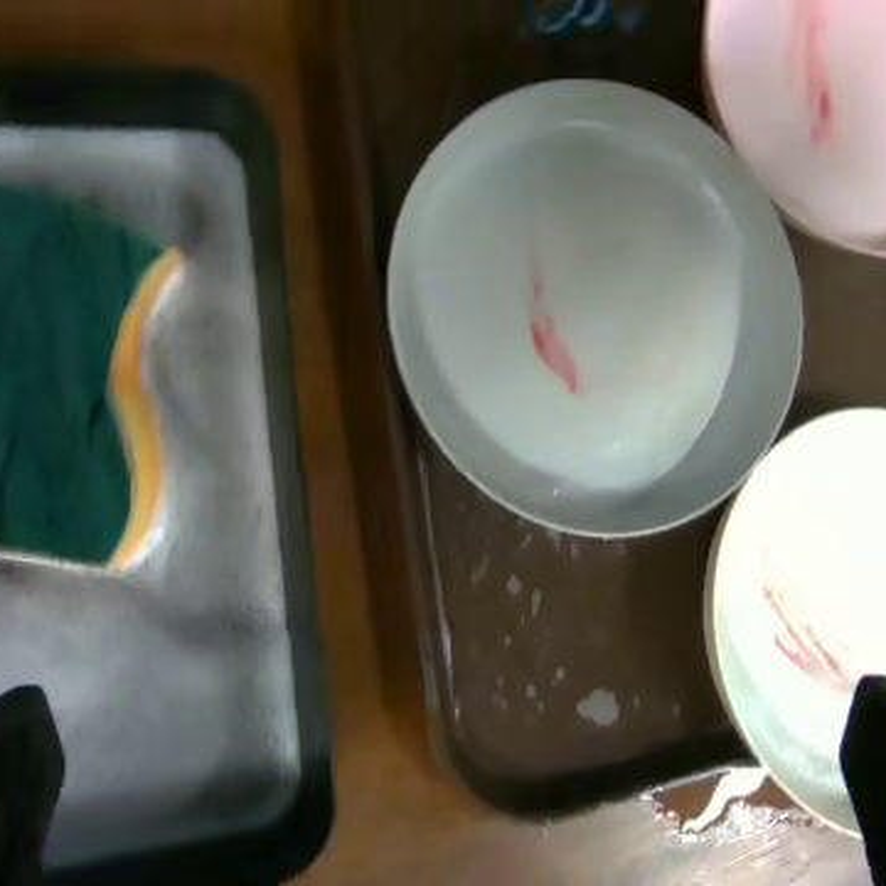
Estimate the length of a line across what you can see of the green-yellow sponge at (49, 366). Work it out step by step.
Real size ≈ 11.4 cm
Endpoints: (34, 556), (63, 200)
Apparent size = sqrt((63 - 34)^2 + (556 - 200)^2) = 357 px
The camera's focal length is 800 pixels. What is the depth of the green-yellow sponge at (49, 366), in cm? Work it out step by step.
Depth = focal length * real size / apparent size = 800 * 11.4 / 357 = 25.5 cm
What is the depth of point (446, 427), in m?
0.316
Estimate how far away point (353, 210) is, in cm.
31.4
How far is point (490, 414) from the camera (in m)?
0.325
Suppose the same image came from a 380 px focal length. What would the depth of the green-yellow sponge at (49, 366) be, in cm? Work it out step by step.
Depth = focal length * real size / apparent size = 380 * 11.4 / 357 = 12.1 cm
